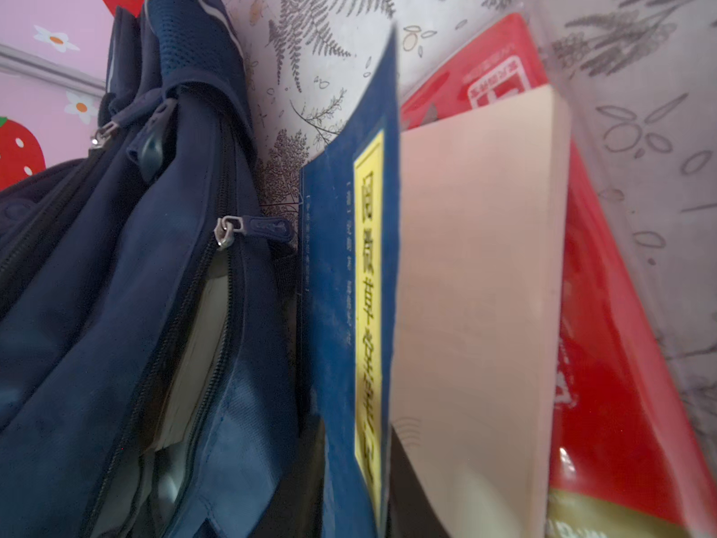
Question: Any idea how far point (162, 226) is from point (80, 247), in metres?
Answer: approximately 0.048 m

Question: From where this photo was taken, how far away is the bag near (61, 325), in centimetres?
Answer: approximately 13.5 cm

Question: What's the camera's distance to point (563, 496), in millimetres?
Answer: approximately 99 mm

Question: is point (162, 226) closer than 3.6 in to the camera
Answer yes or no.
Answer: no

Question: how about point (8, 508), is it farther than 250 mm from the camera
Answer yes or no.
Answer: no

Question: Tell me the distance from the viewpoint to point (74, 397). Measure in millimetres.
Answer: approximately 114 mm

